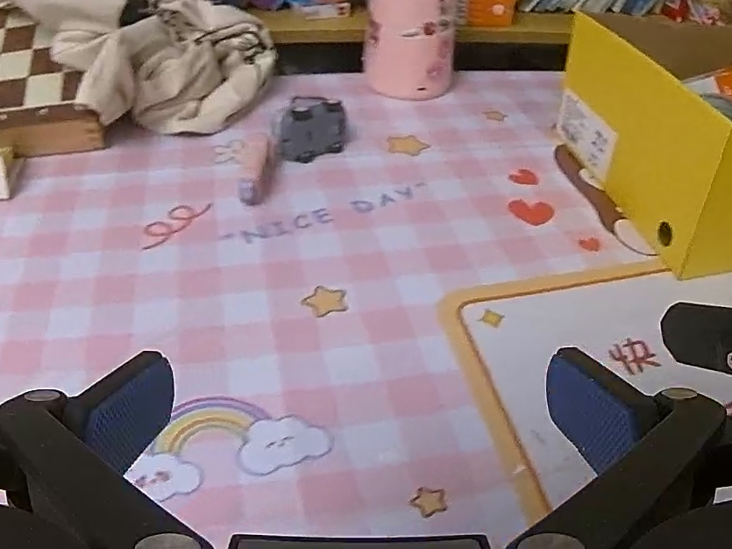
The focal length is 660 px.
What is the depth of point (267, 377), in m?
0.33
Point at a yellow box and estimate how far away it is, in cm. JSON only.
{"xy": [725, 157], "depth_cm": 35.6}
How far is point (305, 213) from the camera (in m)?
0.45
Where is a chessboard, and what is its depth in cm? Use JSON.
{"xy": [10, 74], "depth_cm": 48.4}
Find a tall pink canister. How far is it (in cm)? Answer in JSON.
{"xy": [414, 8], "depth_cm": 56.9}
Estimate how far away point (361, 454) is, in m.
0.29
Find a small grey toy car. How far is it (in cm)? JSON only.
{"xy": [309, 128], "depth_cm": 50.1}
